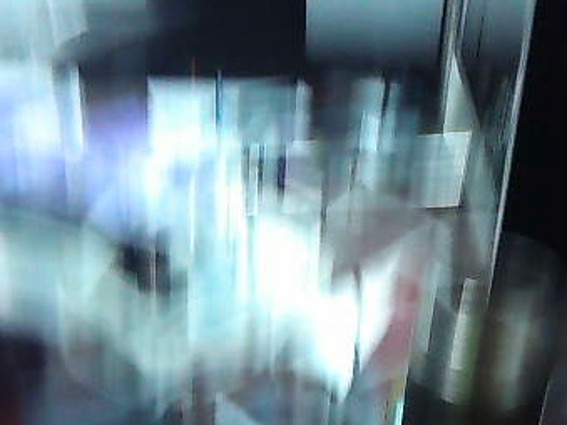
The range from the camera to the spot at pixel 136,260 is 0.782 m.
The depth of the spot at pixel 529,51 is 0.430 m.
From the lens, the spot at pixel 355,20 is about 0.973 m away.
